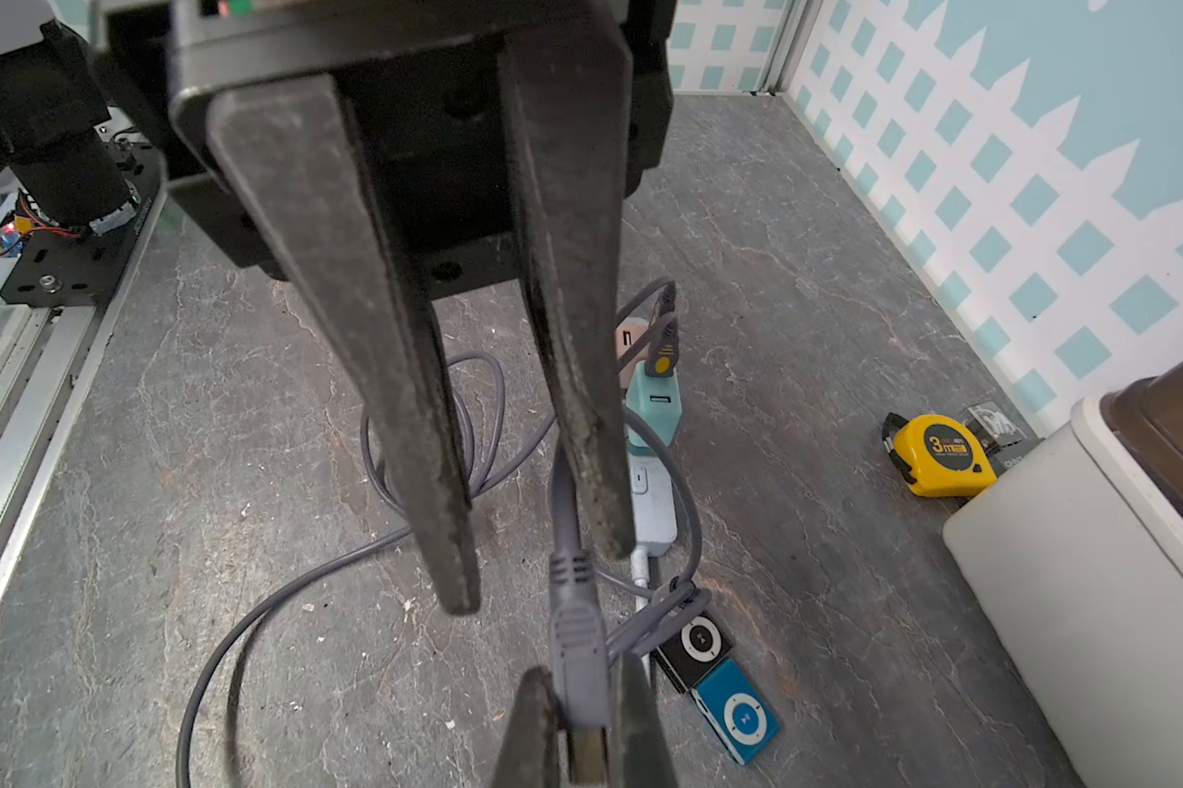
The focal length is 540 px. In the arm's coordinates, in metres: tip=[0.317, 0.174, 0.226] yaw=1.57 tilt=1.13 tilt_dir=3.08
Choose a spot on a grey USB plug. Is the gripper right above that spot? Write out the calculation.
Grey USB plug: at (578, 654)
Where the gripper would land: (572, 711)
Gap right in the picture ≈ -0.001 m
Gap up in the picture ≈ 0.006 m
Picture right, in the arm's axes = (cos(yaw), sin(yaw)) = (cos(1.57), sin(1.57)) = (0.001, 1.000)
Picture up, in the arm's axes = (-sin(yaw), cos(yaw)) = (-1.000, 0.001)
Move = gap right × picture right + gap up × picture up = -0.001 × (0.001, 1.000) + 0.006 × (-1.000, 0.001) = (-0.006, -0.001) m
Target = tip + move = (0.317, 0.174) + (-0.006, -0.001) = (0.311, 0.173) m
Length of the move = √((-0.006)² + (-0.001)²) = 0.006 m
Lined up (within 0.02 m)? 0.006 < 0.02, so yes
